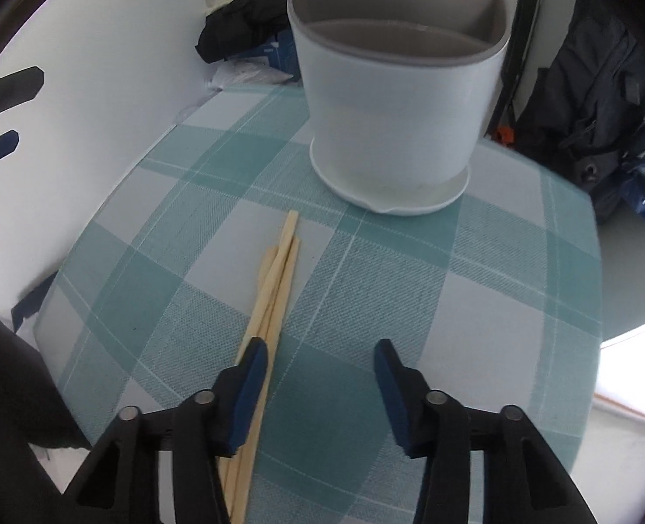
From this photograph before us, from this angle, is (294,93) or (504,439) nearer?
(504,439)

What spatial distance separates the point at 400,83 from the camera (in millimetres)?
86

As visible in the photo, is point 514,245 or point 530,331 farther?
point 514,245

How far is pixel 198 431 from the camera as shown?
0.190 feet

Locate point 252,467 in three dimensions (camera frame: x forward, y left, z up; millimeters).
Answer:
(102, 35, -102)

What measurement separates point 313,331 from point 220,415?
0.244 feet

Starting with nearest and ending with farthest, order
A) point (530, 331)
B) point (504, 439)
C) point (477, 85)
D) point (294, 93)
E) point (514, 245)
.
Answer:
point (504, 439), point (477, 85), point (530, 331), point (514, 245), point (294, 93)

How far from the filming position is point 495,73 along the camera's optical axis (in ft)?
0.26

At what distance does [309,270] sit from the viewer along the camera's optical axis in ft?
0.51

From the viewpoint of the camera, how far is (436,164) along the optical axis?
127 millimetres

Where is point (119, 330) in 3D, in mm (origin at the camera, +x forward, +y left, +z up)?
(142, 140, -45)

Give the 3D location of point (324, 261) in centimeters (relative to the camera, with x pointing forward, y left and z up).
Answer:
(15.7, -0.1, 0.0)

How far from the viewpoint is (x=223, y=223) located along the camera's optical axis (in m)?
0.18

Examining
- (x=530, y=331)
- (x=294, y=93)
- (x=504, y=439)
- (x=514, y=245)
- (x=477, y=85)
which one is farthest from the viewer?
(x=294, y=93)

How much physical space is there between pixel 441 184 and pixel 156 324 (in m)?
0.19

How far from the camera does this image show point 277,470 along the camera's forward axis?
103mm

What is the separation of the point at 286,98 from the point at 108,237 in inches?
8.90

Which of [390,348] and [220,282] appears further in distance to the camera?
[220,282]

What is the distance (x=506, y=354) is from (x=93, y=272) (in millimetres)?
304

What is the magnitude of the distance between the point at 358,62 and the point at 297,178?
0.373ft

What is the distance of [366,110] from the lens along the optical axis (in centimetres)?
10.5

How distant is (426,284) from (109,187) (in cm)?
106.5

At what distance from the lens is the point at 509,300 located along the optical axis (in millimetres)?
134
